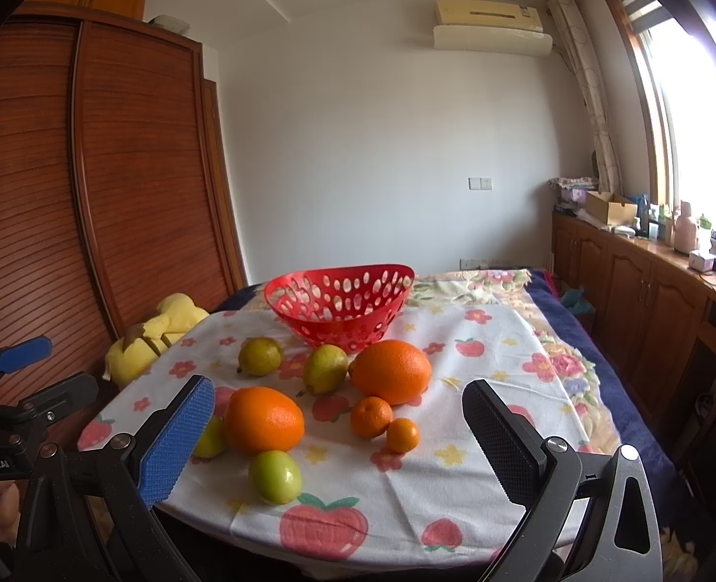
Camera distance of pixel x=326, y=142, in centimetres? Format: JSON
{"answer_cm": 199.9}

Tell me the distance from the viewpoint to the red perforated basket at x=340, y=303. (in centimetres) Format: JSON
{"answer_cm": 58.3}

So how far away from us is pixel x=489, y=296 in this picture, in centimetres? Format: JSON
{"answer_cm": 120.9}

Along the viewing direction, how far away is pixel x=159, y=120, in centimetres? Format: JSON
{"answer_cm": 86.2}

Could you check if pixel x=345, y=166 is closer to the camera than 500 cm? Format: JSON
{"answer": true}

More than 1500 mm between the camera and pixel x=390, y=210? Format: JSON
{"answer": true}

